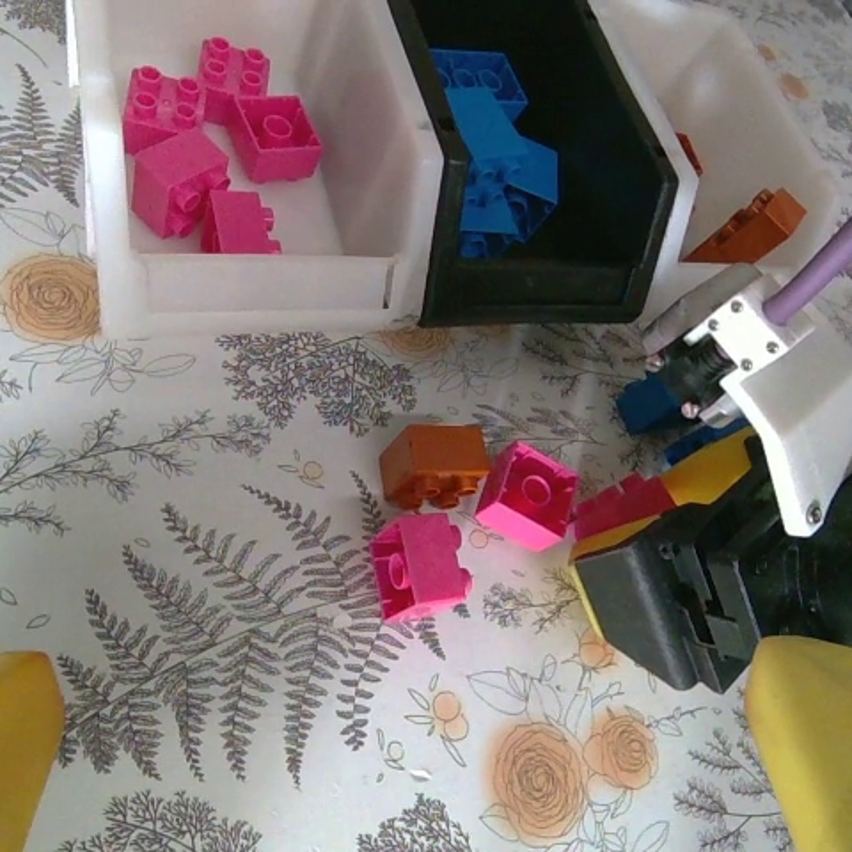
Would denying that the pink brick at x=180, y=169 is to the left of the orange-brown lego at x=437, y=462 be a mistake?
Yes
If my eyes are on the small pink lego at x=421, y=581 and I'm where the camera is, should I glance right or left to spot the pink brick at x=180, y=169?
Left
